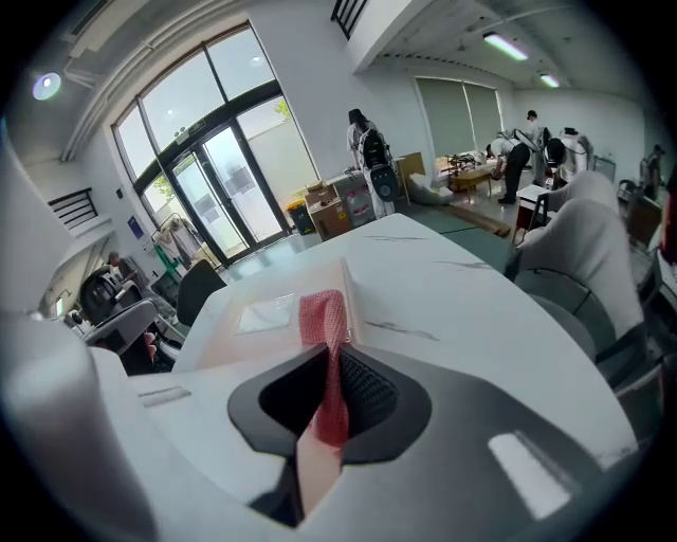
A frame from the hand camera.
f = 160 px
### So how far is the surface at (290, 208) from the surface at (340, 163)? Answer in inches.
42

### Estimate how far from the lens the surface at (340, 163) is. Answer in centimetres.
230

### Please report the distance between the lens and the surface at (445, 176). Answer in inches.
101

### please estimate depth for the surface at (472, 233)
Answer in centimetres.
140

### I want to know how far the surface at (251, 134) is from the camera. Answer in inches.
79

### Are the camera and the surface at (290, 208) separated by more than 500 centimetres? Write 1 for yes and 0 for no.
0

